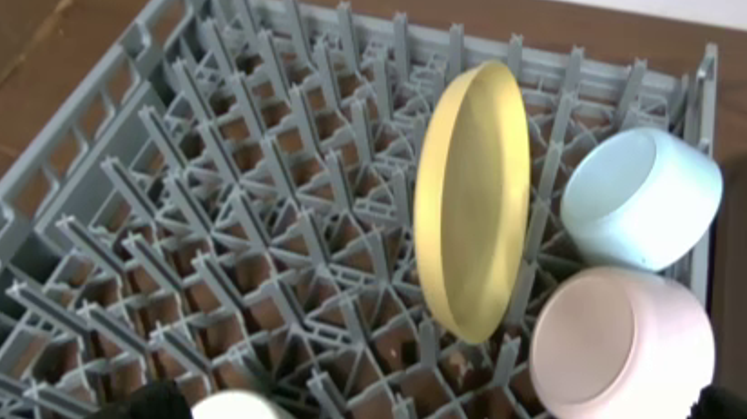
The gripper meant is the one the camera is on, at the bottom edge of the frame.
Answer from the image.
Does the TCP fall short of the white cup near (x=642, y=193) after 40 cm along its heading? no
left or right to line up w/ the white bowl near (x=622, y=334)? Right!
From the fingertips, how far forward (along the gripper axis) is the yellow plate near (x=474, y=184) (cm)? Looks like 31 cm.
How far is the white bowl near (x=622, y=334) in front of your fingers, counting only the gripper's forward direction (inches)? About 8 in along the axis.
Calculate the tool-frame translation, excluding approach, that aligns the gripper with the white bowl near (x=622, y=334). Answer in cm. The in-plane displacement from the gripper axis to the white bowl near (x=622, y=334) amounts to 11 cm to the right and 14 cm down.
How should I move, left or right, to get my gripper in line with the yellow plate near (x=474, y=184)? Right, that's it.
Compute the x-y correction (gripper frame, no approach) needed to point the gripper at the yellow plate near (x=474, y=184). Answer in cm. Shift 2 cm to the right and 10 cm down.
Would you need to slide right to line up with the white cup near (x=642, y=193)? yes
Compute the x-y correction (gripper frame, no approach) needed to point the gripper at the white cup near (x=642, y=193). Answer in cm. To line the gripper up with the white cup near (x=642, y=193) in its own frame, it should move 13 cm to the right and 9 cm down.
